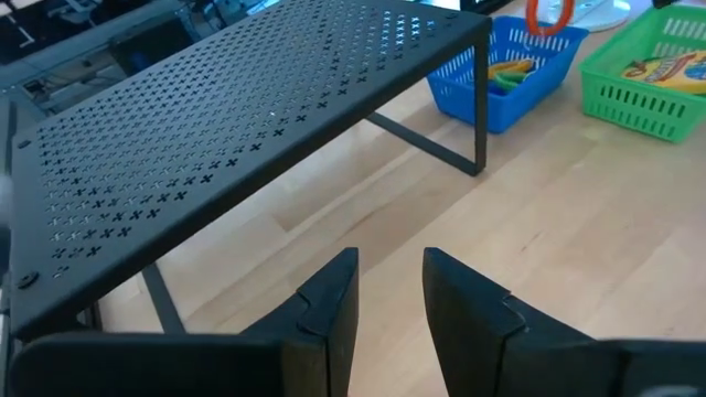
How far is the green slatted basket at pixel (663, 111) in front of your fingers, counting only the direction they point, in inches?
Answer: 8.9 in
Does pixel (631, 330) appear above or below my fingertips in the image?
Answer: below
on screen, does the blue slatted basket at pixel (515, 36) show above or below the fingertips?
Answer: above
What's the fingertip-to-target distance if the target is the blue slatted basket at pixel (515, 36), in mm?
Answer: 448 mm
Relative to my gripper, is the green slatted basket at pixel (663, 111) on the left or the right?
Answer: right
